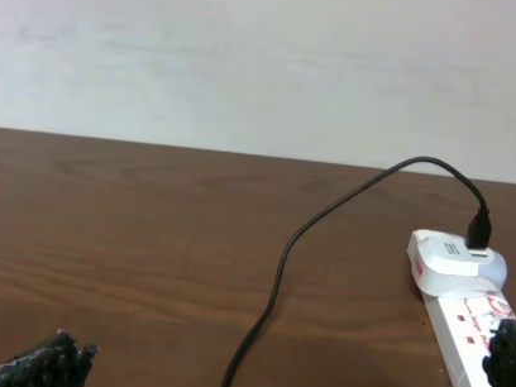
With the gripper as reference, the white adaptor at pixel x=448, y=257 sits to the right.
The along-axis distance from the fingertips to the socket at pixel x=460, y=339 works out to 0.161 meters.
Measured along the approach axis, the fingertips are short of the white adaptor at pixel x=448, y=257 by 0.215 meters.
The left/right displacement of the socket at pixel x=460, y=339 relative to the tool tip is 0.135 meters to the right.
